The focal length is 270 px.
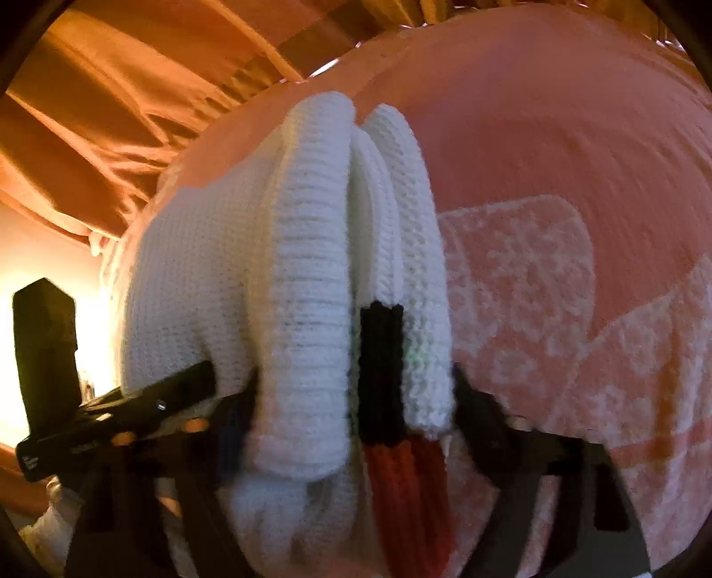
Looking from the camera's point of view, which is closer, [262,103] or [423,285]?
[423,285]

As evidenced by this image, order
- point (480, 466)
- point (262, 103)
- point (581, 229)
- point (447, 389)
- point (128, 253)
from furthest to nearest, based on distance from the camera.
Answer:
1. point (128, 253)
2. point (262, 103)
3. point (581, 229)
4. point (447, 389)
5. point (480, 466)

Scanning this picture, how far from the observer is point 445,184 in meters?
0.152

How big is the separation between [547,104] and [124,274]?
27.51 inches

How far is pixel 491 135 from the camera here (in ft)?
0.478

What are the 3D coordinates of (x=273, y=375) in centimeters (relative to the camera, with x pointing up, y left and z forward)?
(-2.5, 2.7, 8.1)

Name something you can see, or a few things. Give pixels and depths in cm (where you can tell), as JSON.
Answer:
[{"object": "bedspread", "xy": [556, 289], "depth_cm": 10.7}, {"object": "sweater", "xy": [213, 276]}]

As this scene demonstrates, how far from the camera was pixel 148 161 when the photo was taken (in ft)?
1.440

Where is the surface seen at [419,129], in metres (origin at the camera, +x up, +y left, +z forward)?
(0.123, -0.046, 0.172)

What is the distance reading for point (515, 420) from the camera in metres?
0.069

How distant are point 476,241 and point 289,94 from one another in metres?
0.366

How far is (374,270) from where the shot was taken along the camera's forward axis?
101 mm

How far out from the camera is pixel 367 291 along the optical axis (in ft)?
0.325

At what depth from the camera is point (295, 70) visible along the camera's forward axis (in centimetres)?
30.5

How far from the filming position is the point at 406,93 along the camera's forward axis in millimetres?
191

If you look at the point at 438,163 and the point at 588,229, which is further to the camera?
the point at 438,163

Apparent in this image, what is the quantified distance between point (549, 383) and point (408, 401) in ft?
0.233

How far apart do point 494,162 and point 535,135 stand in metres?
0.042
